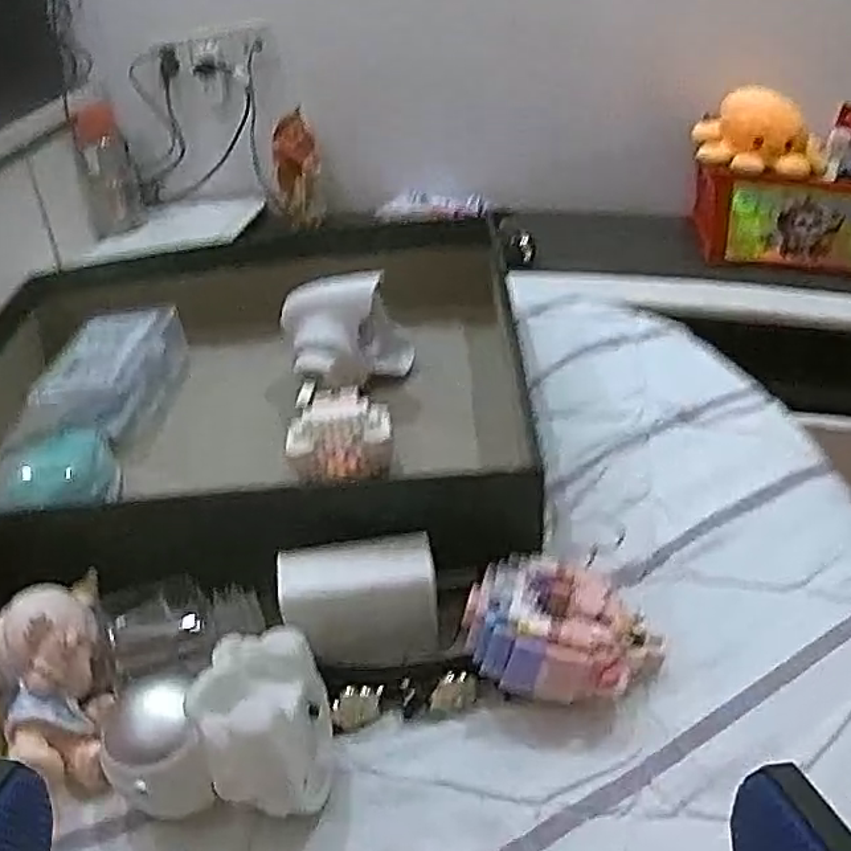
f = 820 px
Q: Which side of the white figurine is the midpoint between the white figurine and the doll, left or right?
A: left
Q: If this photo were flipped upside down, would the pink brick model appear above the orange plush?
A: yes
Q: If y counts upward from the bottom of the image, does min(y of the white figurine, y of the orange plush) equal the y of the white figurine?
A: yes
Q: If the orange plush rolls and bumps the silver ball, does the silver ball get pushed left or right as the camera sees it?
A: left
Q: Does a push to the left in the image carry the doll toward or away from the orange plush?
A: away from
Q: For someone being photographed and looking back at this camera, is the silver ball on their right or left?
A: right
